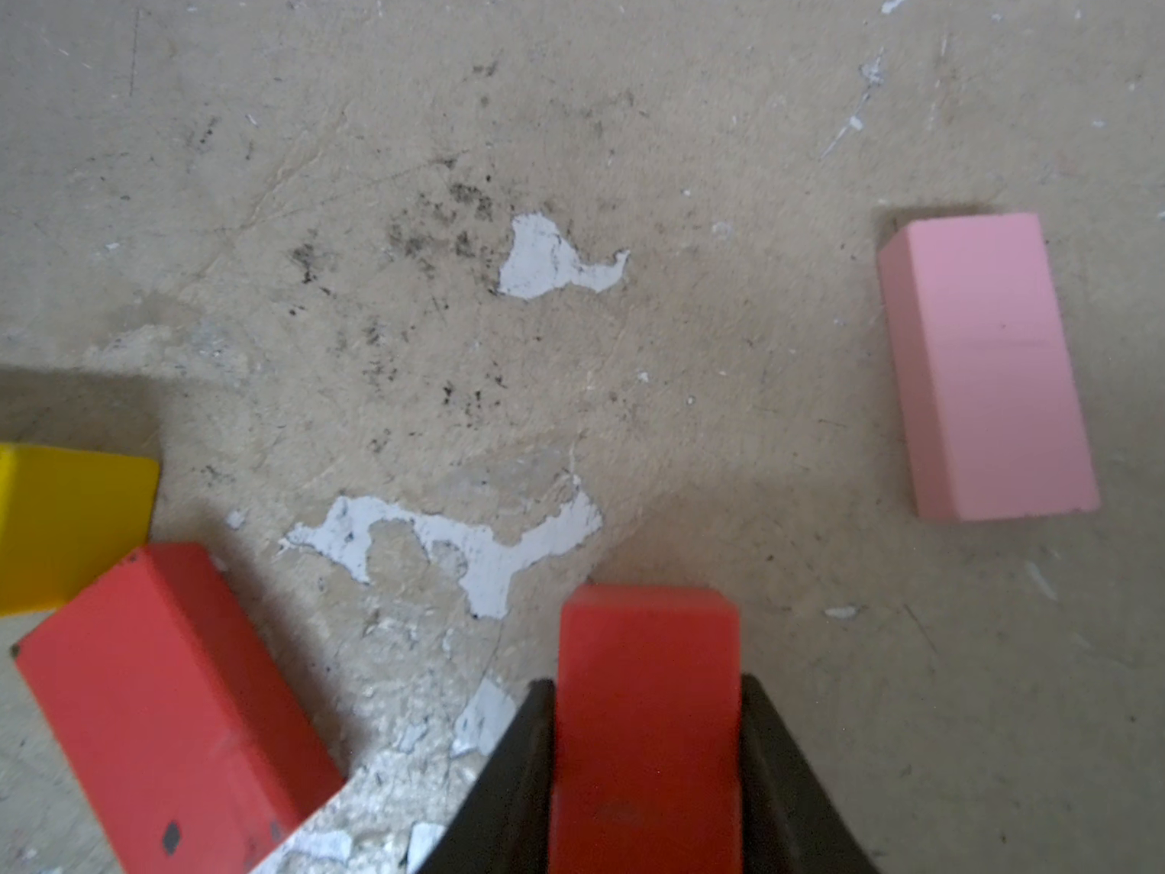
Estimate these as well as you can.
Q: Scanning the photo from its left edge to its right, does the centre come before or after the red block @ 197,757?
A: After
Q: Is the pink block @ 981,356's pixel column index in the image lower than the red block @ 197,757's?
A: No
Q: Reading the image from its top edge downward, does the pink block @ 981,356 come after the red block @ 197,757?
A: No
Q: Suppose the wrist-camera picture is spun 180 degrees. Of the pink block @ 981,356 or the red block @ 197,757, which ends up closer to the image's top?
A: The red block
